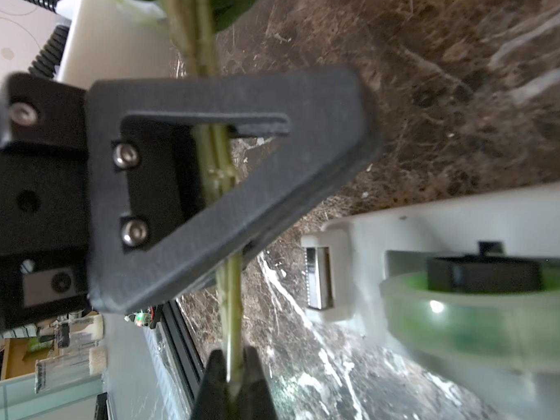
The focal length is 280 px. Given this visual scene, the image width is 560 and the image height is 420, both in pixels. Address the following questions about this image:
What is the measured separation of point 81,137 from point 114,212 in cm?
2.4

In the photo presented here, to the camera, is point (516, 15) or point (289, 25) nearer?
point (516, 15)

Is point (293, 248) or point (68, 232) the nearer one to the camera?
point (68, 232)

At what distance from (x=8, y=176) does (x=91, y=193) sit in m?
0.021

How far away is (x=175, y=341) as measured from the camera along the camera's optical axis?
0.342m

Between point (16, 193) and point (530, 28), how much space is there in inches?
7.01

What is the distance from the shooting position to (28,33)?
42.3 centimetres

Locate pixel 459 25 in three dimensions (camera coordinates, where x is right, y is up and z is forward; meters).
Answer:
(0.074, 0.073, 0.131)

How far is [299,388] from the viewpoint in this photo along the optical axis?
193mm

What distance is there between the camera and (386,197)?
152 mm

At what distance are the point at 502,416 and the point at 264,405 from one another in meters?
0.104

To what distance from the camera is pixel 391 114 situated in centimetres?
15.0

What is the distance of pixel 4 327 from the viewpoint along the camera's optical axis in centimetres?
6.0

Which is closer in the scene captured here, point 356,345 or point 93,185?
point 93,185

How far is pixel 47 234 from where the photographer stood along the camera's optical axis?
68 millimetres

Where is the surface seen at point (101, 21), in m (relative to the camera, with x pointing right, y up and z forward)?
(-0.067, 0.066, 0.093)

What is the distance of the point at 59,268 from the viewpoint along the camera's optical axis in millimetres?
71

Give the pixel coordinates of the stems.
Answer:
(230, 294)
